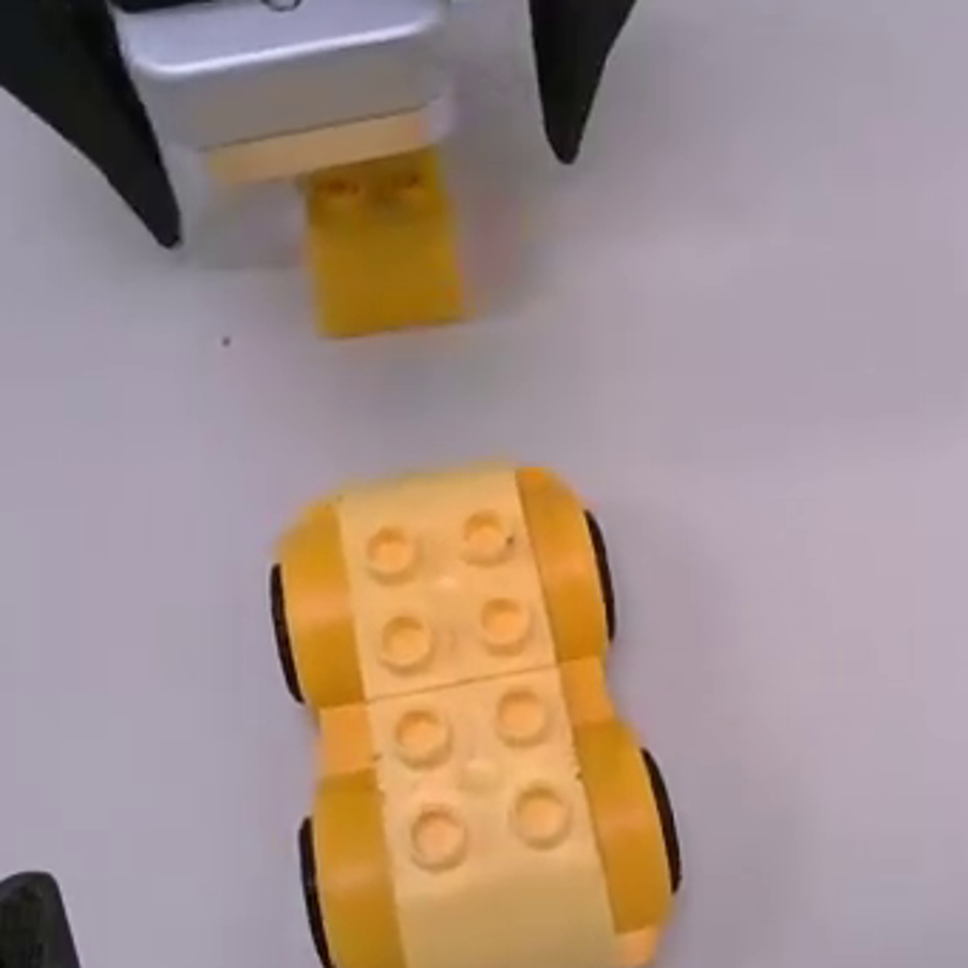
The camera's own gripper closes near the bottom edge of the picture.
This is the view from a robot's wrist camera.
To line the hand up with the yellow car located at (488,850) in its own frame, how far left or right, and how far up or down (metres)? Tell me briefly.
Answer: Move 0.019 m left and 0.045 m down.
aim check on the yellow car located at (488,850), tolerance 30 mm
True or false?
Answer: false
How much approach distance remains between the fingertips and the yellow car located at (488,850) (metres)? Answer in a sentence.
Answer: For the fingertips to be even with the yellow car located at (488,850), the arm must advance 0.060 m.
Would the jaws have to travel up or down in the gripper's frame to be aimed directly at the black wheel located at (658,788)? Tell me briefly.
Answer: You'd move down.
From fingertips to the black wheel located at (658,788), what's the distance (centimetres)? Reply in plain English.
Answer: Straight-line range from the fingertips to the black wheel located at (658,788): 9.3 cm.
